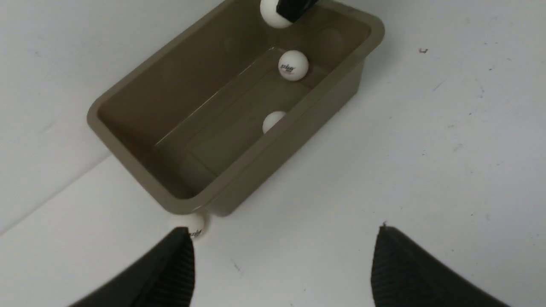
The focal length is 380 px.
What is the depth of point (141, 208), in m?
0.466
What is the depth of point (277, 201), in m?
0.432
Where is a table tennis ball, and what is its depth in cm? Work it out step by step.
Pixel: (292, 61)
Edge pixels: (278, 65), (308, 65)
Apparent size = 308 - 278 = 30 px
Real size ≈ 4.0 cm
Depth = focal length * real size / apparent size = 380 * 4.0 / 30 = 50.7 cm
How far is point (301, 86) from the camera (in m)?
0.526
